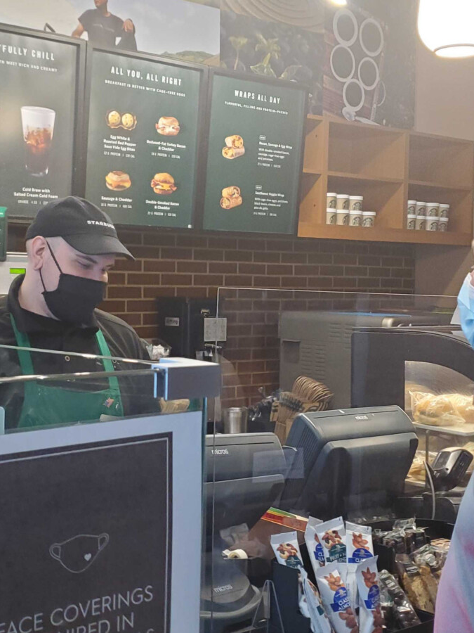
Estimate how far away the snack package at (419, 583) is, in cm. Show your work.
Edges: (398, 554), (432, 613)
Real span ≈ 14.3 cm
Apparent span = sqrt((432 - 398)^2 + (613 - 554)^2) = 68 px
Focal length ≈ 840 px
Depth = focal length * real span / apparent span = 840 * 14.3 / 68 = 176.6 cm
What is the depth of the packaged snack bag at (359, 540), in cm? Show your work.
Edges: (351, 522), (355, 563)
Real span ≈ 8.1 cm
Apparent span = sqrt((355 - 351)^2 + (563 - 522)^2) = 41 px
Depth = focal length * real span / apparent span = 840 * 8.1 / 41 = 166.0 cm
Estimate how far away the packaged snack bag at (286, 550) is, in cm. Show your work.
Edges: (291, 531), (299, 570)
Real span ≈ 7.6 cm
Apparent span = sqrt((299 - 291)^2 + (570 - 531)^2) = 40 px
Depth = focal length * real span / apparent span = 840 * 7.6 / 40 = 159.6 cm
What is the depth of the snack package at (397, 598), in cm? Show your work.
Edges: (379, 572), (408, 628)
Real span ≈ 12.7 cm
Apparent span = sqrt((408 - 379)^2 + (628 - 572)^2) = 63 px
Depth = focal length * real span / apparent span = 840 * 12.7 / 63 = 169.3 cm
